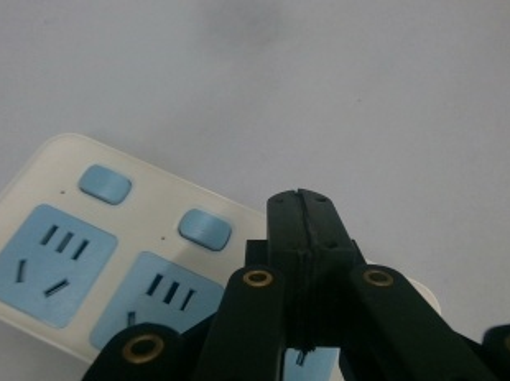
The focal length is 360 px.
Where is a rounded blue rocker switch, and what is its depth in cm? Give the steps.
Pixel: (104, 181)
Endpoints: (82, 174), (127, 194)
Apparent size = sqrt((127 - 82)**2 + (194 - 174)**2) = 49 px
Physical size ~ 1.9 cm
Distance = focal length * physical size / apparent size = 360 * 1.9 / 49 = 14.0 cm
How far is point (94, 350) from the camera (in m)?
0.113
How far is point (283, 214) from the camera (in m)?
0.097
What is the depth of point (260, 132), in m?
0.187
